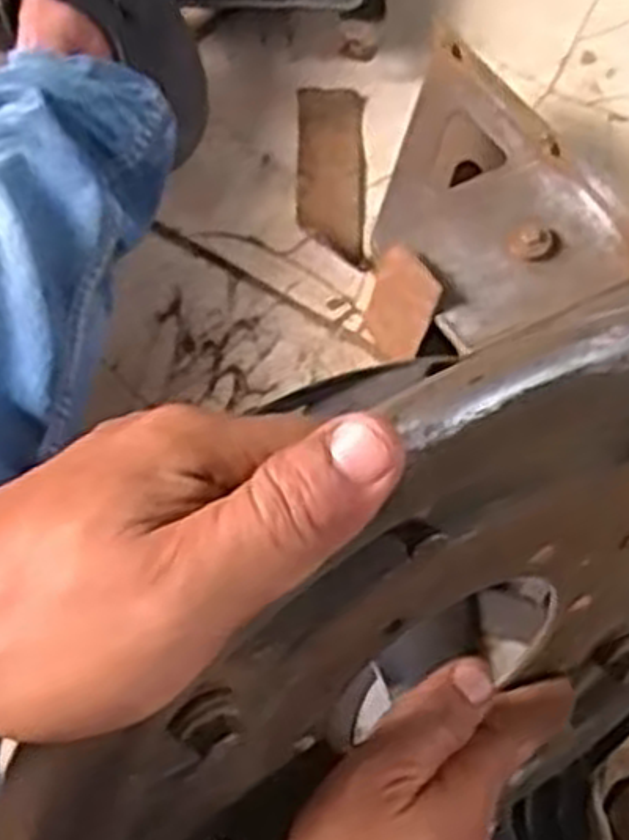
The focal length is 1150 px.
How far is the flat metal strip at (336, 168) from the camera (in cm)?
88.9
